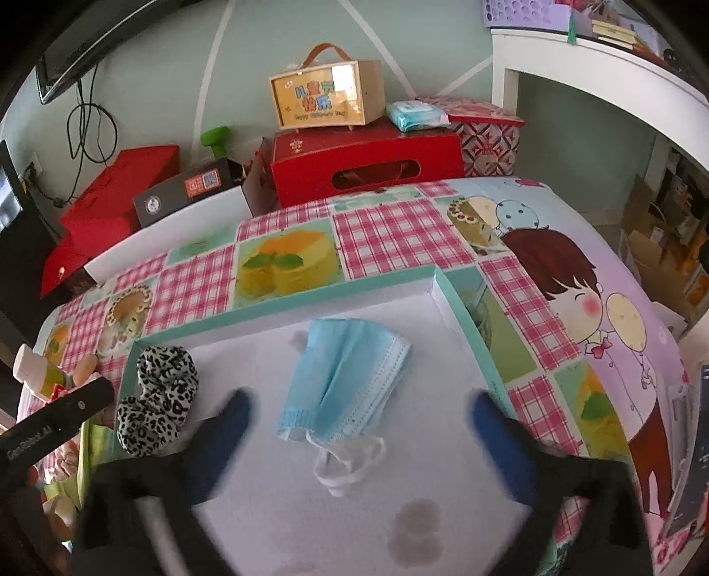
Question: Measured from the camera, what are the coordinates of the black-and-white spotted scrunchie along x right, y down, z forward? Please use mm.
Answer: (-152, 80, 141)

Question: Estimate the offset from the camera to the blue face mask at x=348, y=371 in mm, expressed along x right, y down, z forward.
Answer: (-7, 37, 170)

